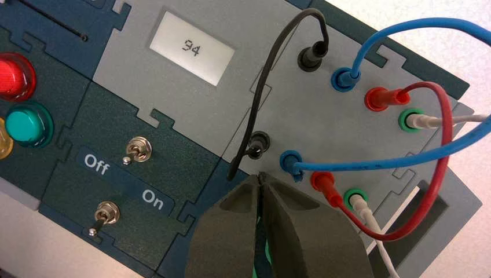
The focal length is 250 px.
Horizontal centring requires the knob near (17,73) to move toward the right.
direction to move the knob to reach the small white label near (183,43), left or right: right
